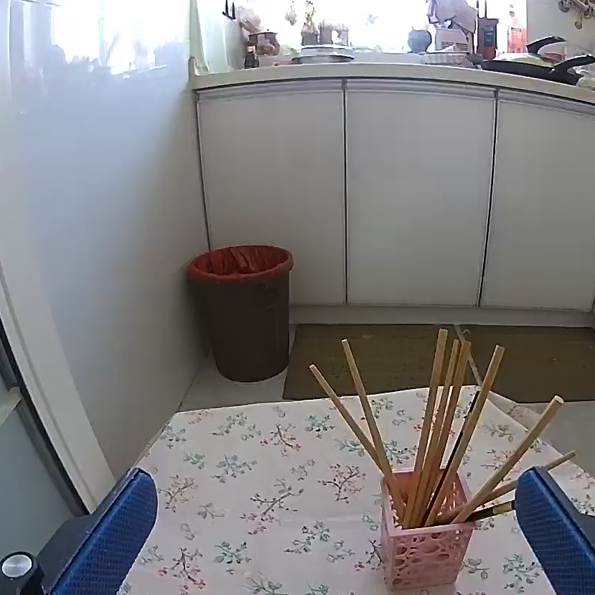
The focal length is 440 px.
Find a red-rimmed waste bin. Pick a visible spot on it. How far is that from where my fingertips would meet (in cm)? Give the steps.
Where the fingertips would meet: pixel (338, 466), depth ~ 13.1 cm
Red-rimmed waste bin: pixel (240, 284), depth ~ 97.5 cm
Forward = object depth - fingertip depth = 97.5 - 13.1 = 84.4 cm
Right of the fingertips ~ -22.1 cm
Down from the fingertips ~ -18.4 cm
Total distance = sqrt(forward**2 + right**2 + down**2) = sqrt(84.4**2 + (-22.1)**2 + (-18.4)**2) = 89.2 cm
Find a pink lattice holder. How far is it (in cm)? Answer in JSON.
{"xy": [424, 557], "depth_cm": 35.2}
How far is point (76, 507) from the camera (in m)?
0.44
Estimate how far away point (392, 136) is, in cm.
105.4
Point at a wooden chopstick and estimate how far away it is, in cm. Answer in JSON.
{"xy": [468, 508], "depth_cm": 32.8}
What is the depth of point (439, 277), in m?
1.26
